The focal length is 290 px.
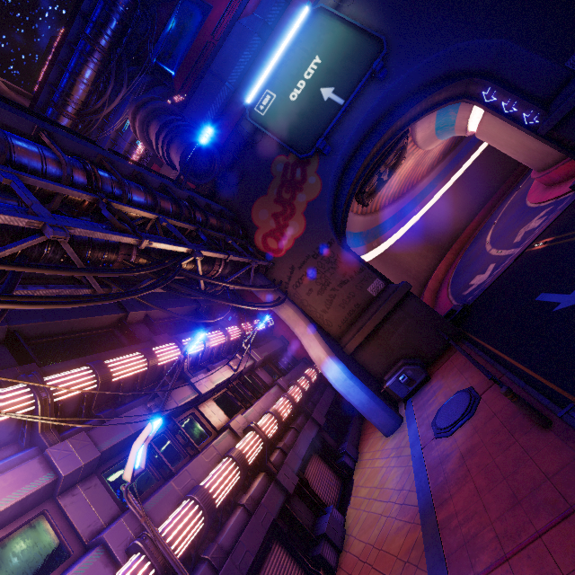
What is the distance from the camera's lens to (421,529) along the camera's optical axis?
23.3ft

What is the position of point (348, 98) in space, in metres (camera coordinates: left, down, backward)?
(-3.53, -11.01, -16.73)

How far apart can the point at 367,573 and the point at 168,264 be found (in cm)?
1042

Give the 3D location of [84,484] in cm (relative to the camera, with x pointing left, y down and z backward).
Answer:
(487, 472, -688)

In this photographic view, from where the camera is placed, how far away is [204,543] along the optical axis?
24.5 feet

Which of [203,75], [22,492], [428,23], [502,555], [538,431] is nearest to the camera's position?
[502,555]

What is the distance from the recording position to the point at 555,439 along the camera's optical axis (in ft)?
19.3

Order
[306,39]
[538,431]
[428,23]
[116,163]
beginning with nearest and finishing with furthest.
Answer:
[538,431]
[116,163]
[428,23]
[306,39]

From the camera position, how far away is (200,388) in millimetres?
11195

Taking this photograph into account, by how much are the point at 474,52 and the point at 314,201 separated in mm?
11772

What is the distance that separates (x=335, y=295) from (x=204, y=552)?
13187 mm

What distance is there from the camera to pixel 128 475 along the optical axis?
568 cm

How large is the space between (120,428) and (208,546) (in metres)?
3.88

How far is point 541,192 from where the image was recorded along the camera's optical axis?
2517cm

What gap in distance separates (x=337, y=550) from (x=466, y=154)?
196 ft

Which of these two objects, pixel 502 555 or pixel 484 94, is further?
pixel 484 94

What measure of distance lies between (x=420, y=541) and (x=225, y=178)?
20.0 metres

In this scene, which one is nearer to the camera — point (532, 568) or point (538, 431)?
point (532, 568)

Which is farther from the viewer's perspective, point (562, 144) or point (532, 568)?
point (562, 144)

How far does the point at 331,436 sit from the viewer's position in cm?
1600

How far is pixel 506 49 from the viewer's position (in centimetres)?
1512

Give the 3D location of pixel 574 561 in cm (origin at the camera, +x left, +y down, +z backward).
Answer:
(-415, 395, -415)

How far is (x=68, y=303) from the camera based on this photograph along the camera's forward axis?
5.58 meters
